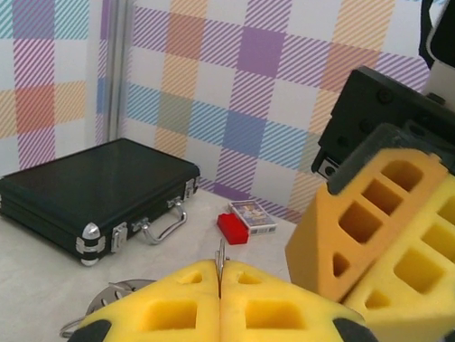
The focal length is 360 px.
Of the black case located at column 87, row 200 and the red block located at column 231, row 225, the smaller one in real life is the red block.
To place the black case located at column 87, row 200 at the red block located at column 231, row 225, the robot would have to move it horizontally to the right in the image.
